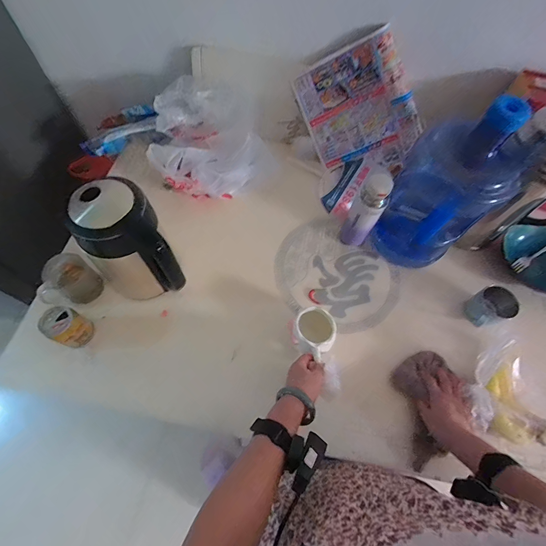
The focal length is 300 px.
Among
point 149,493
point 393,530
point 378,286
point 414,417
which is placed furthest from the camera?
point 149,493

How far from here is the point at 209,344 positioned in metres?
0.662

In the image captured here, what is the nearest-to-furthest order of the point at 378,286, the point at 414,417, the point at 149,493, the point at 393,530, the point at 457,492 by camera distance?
the point at 393,530 → the point at 457,492 → the point at 414,417 → the point at 378,286 → the point at 149,493

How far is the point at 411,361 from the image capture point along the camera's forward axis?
640 millimetres

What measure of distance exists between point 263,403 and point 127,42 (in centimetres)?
110.0

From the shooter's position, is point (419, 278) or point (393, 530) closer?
point (393, 530)

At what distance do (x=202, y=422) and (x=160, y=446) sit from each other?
0.822 m

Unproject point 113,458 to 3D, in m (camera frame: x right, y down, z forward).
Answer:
(-0.641, 0.748, 1.220)

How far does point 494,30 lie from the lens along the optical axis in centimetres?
55.7

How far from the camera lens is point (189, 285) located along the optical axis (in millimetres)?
705

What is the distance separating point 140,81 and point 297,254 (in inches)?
32.32

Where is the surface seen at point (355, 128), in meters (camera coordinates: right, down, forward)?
(0.227, -0.398, 0.837)

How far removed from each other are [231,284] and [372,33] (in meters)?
0.646

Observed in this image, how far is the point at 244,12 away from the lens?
779 millimetres

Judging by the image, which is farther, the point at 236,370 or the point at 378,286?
the point at 378,286

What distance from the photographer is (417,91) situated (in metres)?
0.833

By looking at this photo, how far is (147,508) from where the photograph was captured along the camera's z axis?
1.175 metres

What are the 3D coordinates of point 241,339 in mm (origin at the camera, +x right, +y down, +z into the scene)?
(-68, 144, 662)

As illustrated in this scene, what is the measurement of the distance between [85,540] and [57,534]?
10.2cm

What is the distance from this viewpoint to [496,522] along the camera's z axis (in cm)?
25.3

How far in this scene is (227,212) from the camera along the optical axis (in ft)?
2.607

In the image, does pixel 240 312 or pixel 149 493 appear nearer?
pixel 240 312

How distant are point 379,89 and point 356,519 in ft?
2.826
